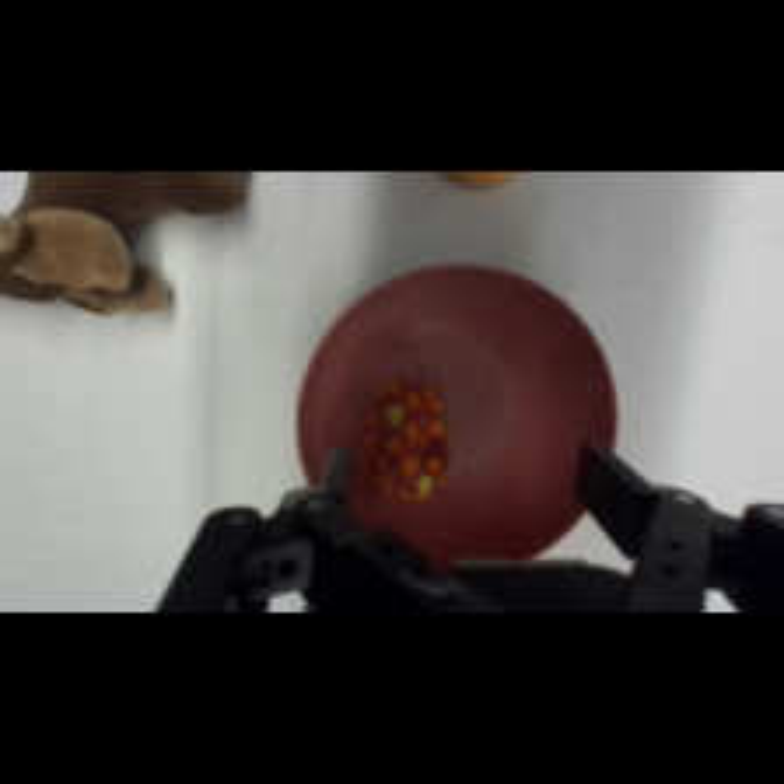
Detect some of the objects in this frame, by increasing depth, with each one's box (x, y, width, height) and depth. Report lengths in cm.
1. brown plush toy: [0, 172, 245, 143], 22.0 cm
2. red bowl: [298, 266, 318, 301], 27.9 cm

